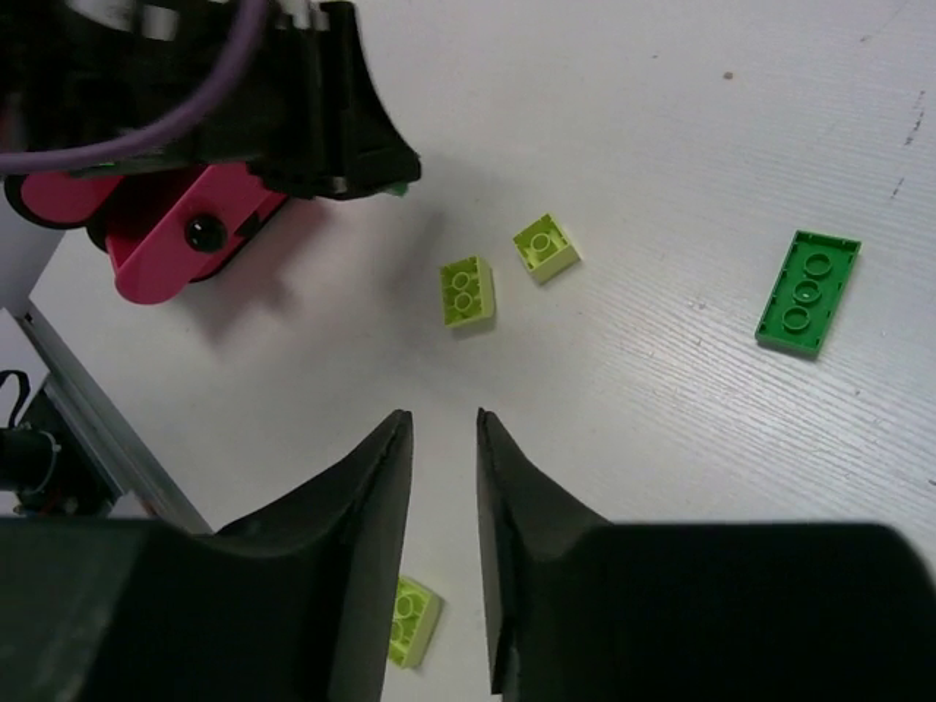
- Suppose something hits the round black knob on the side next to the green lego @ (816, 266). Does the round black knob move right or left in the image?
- left
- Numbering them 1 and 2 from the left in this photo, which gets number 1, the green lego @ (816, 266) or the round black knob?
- the round black knob
